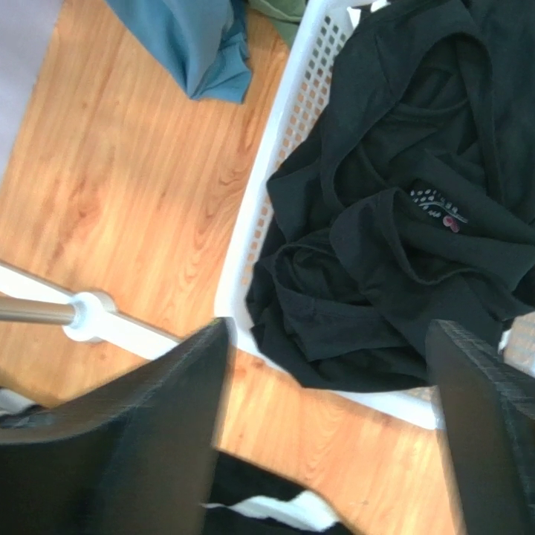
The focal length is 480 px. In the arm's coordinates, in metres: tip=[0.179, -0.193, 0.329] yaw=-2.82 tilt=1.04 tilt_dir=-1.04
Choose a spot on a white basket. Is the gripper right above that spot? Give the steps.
White basket: at (264, 223)
Going straight down, the gripper lands at: (444, 336)
Gap right in the picture ≈ -0.143 m
Gap up in the picture ≈ 0.096 m
Picture right, in the arm's axes = (cos(yaw), sin(yaw)) = (cos(-2.82), sin(-2.82)) = (-0.949, -0.316)
Picture up, in the arm's axes = (-sin(yaw), cos(yaw)) = (0.316, -0.949)
Move = gap right × picture right + gap up × picture up = -0.143 × (-0.949, -0.316) + 0.096 × (0.316, -0.949) = (0.166, -0.046) m
New position = tip + move = (0.179, -0.193) + (0.166, -0.046) = (0.345, -0.239) m
Length of the move = √(0.166² + (-0.046)²) = 0.172 m
Lined up (within 0.02 m)? 0.172 ≥ 0.02, so no
